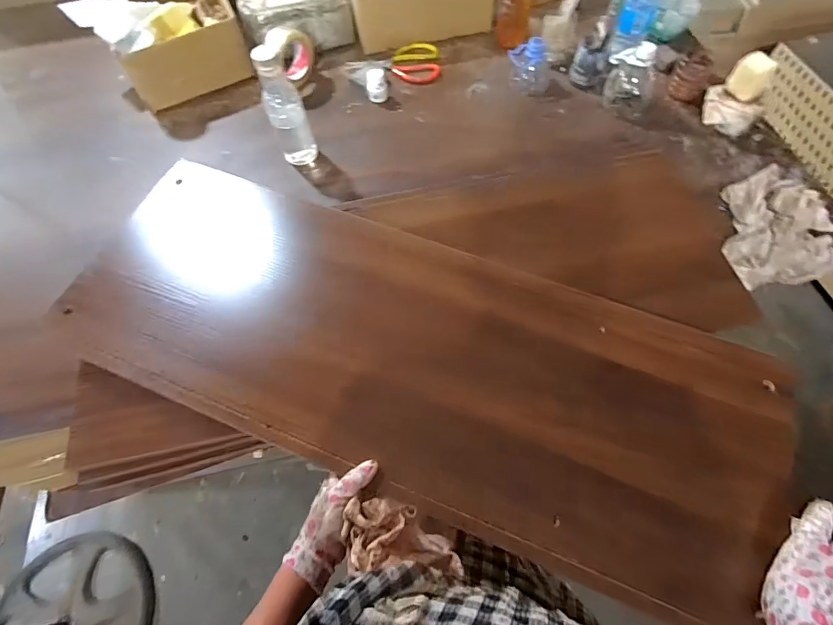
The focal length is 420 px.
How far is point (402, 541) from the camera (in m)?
0.419
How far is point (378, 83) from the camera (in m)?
0.878
